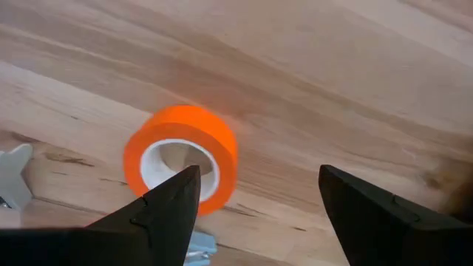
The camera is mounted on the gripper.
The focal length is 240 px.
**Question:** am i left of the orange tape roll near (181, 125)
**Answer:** No.

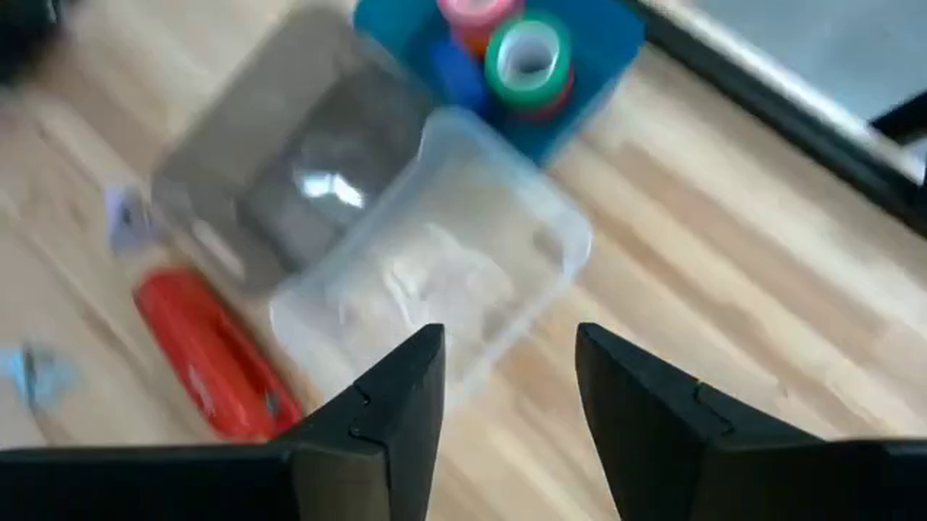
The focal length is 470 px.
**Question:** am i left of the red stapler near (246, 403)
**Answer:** No.

